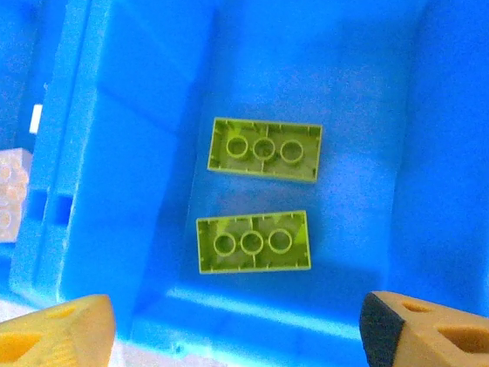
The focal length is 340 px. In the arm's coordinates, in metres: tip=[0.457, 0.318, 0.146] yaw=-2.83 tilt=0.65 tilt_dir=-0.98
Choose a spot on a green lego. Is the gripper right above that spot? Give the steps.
Green lego: at (247, 147)
Going straight down, the gripper lands at: (273, 274)
Error right in the picture ~ -0.014 m
Error up in the picture ~ 0.073 m
Picture right, in the arm's axes = (cos(yaw), sin(yaw)) = (cos(-2.83), sin(-2.83)) = (-0.952, -0.307)
Picture up, in the arm's axes = (-sin(yaw), cos(yaw)) = (0.307, -0.952)
Move = error right * picture right + error up * picture up = -0.014 * (-0.952, -0.307) + 0.073 * (0.307, -0.952) = (0.036, -0.065) m
Target = tip + move = (0.457, 0.318) + (0.036, -0.065) = (0.493, 0.253) m
Distance to move = sqrt(0.036**2 + (-0.065)**2) = 0.074 m
Lined up (within 0.02 m)? 0.074 >= 0.02, so no
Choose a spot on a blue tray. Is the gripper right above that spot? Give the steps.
Blue tray: at (397, 62)
Going straight down, the gripper lands at: (273, 274)
Error right in the picture ~ 0.078 m
Error up in the picture ~ 0.126 m
Picture right, in the arm's axes = (cos(yaw), sin(yaw)) = (cos(-2.83), sin(-2.83)) = (-0.952, -0.307)
Picture up, in the arm's axes = (-sin(yaw), cos(yaw)) = (0.307, -0.952)
Move = error right * picture right + error up * picture up = 0.078 * (-0.952, -0.307) + 0.126 * (0.307, -0.952) = (-0.036, -0.144) m
Target = tip + move = (0.457, 0.318) + (-0.036, -0.144) = (0.421, 0.174) m
Distance to move = sqrt((-0.036)**2 + (-0.144)**2) = 0.148 m
Lined up (within 0.02 m)? 0.148 >= 0.02, so no
